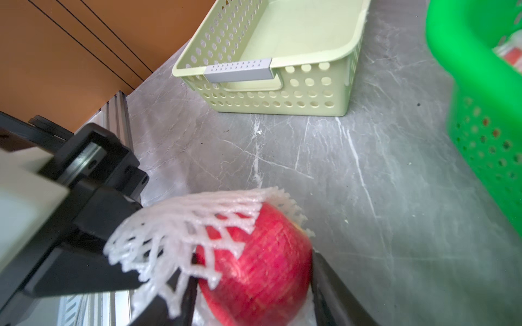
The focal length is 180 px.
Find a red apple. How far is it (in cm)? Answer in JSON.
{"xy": [254, 262], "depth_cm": 7.5}
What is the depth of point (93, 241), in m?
0.098
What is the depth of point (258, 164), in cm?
21.7
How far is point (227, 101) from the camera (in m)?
0.248
